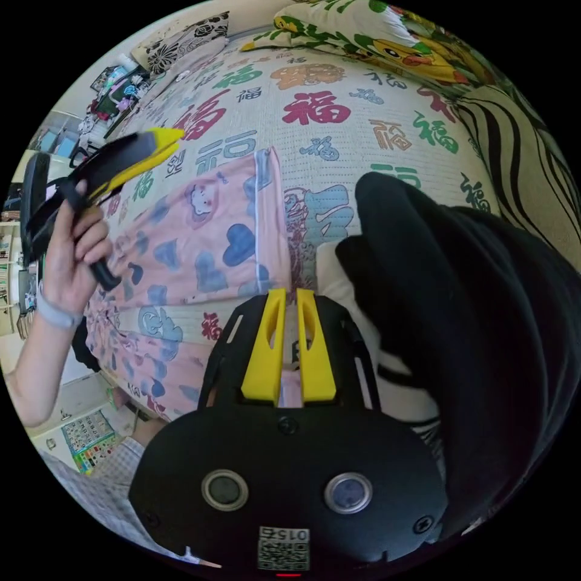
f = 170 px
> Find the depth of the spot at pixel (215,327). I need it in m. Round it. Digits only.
0.24
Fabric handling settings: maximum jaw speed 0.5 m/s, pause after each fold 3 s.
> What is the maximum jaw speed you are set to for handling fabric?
The maximum jaw speed is 0.5 m/s.
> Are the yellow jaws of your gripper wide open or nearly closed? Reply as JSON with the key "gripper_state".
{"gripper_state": "nearly closed"}
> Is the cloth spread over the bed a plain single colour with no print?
No, it is printed.
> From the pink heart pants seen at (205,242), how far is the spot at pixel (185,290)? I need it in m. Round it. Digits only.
0.08
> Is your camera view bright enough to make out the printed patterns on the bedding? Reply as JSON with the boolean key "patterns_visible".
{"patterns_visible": true}
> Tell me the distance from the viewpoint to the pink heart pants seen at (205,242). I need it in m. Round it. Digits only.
0.23
